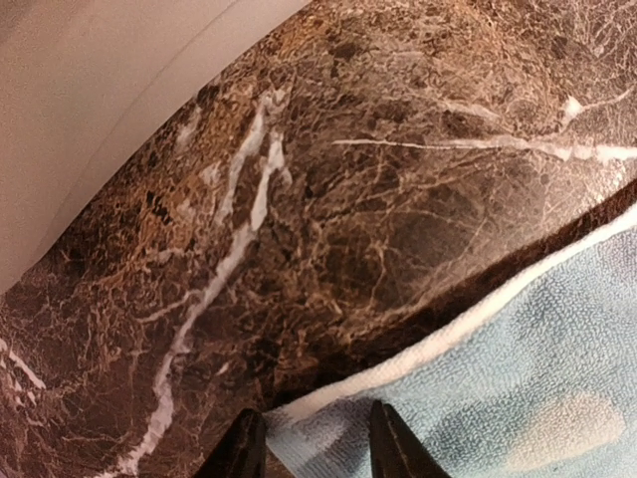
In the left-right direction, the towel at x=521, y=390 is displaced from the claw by 6.5 cm right.
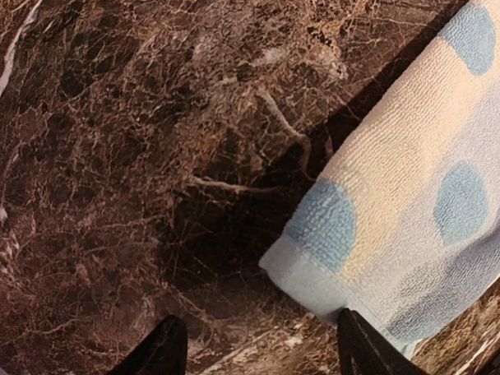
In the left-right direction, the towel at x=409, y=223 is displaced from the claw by 6.2 cm right.
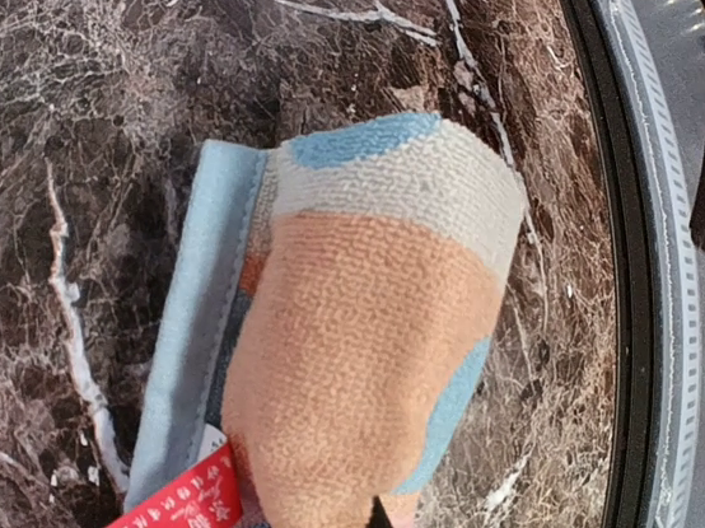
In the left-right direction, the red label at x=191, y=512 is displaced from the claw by 2.8 cm left.
